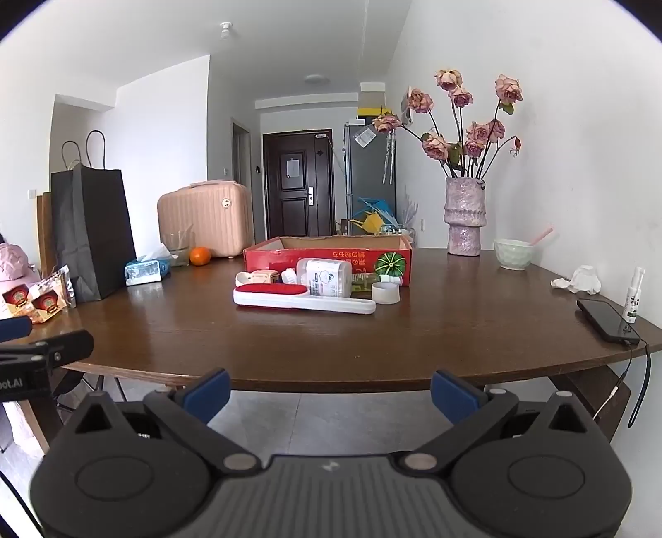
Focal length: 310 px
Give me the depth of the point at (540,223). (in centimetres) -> 73
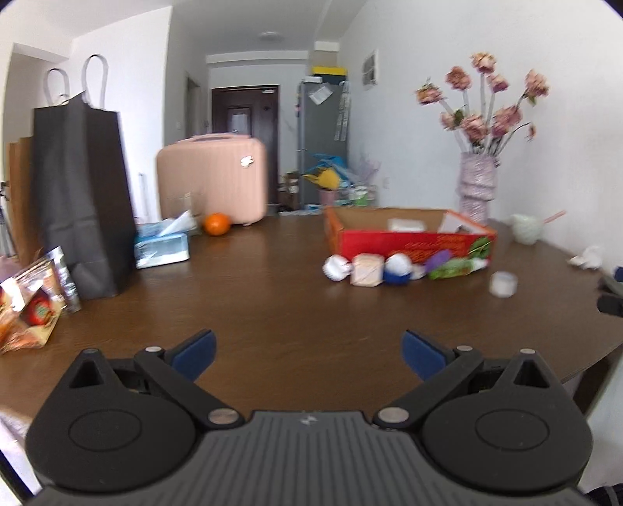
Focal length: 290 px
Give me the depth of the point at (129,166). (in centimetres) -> 251
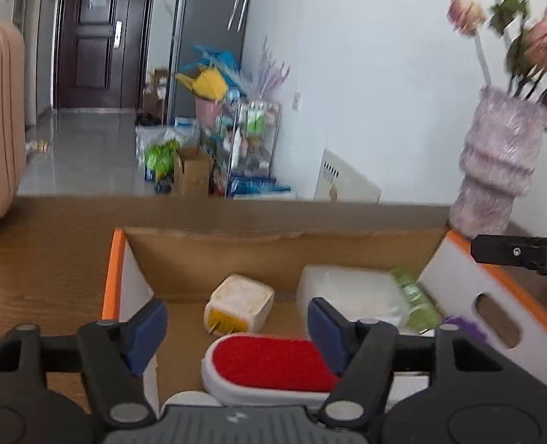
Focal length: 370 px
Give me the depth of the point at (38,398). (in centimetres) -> 5
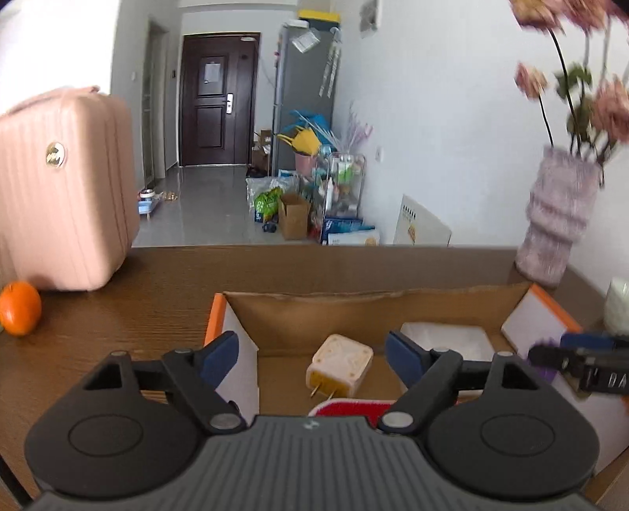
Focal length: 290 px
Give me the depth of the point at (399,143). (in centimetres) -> 146
